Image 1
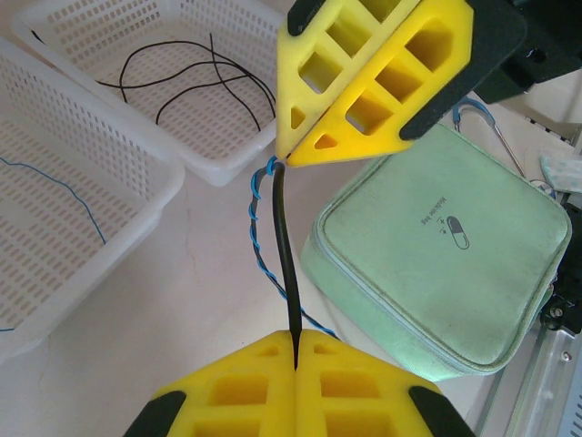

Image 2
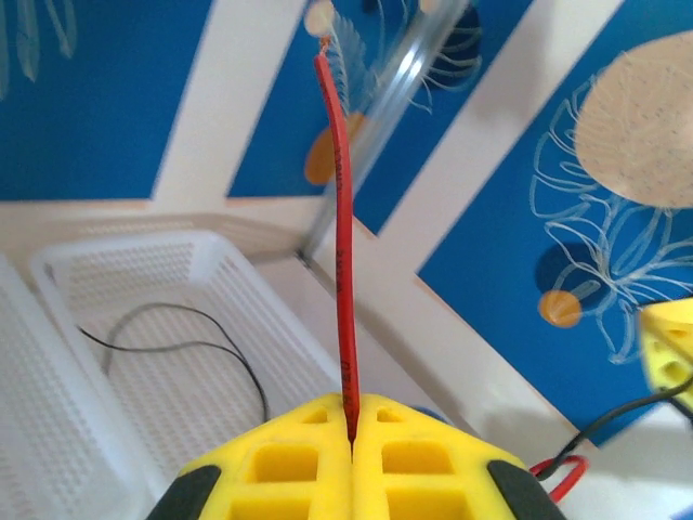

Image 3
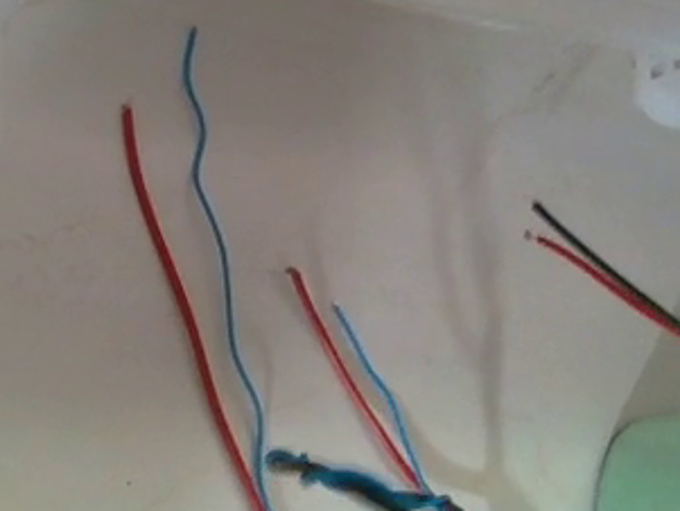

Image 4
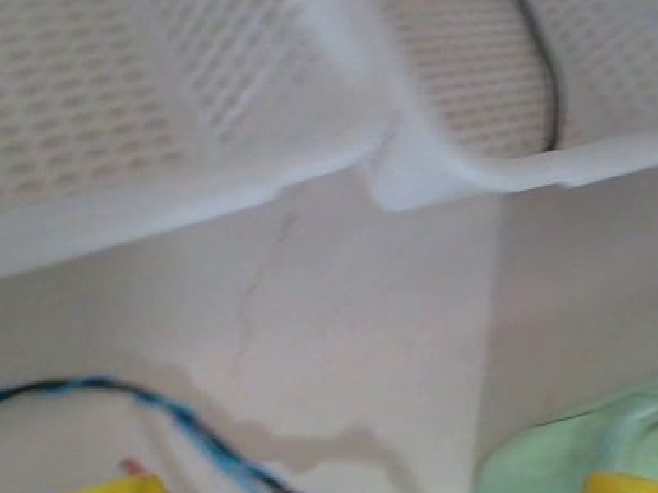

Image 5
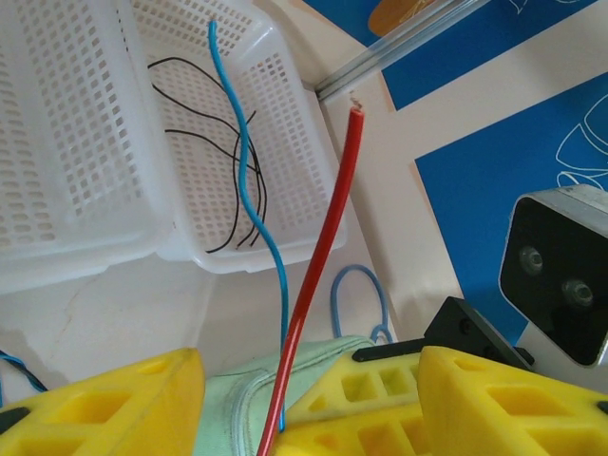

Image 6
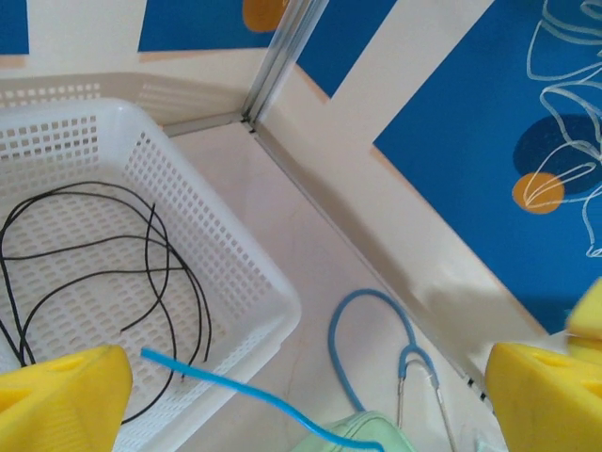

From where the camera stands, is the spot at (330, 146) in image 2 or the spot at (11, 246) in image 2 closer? The spot at (11, 246) in image 2
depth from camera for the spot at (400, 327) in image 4 323 mm
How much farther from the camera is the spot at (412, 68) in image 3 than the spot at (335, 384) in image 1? 274 mm
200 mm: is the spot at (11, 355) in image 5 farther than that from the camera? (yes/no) Yes
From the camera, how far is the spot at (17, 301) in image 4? 264 mm
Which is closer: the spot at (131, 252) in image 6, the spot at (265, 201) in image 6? The spot at (131, 252) in image 6
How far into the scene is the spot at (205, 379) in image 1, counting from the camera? 69 mm
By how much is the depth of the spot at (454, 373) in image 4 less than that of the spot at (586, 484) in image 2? 370 mm
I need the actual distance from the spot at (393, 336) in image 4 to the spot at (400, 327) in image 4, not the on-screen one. 6 mm
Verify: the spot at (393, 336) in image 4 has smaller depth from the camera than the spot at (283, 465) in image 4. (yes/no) No
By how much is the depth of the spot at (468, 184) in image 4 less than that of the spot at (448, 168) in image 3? 102 mm
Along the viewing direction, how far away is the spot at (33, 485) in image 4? 238 mm
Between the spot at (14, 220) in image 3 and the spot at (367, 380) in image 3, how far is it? 137 mm
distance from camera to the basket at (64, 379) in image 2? 381 mm
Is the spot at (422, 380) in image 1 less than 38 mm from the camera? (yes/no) No
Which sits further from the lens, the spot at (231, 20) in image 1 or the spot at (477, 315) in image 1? The spot at (231, 20) in image 1
